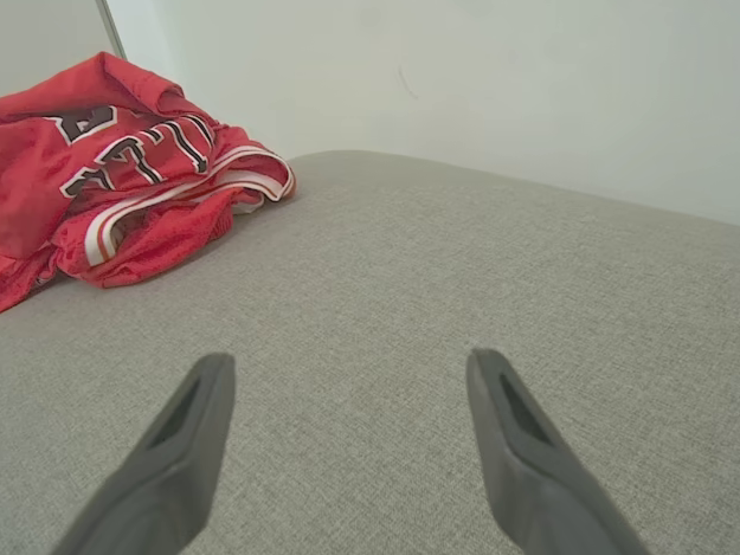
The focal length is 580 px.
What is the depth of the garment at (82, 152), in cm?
36.9
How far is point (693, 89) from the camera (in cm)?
46.9
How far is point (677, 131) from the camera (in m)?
0.493
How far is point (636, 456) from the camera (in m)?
0.203
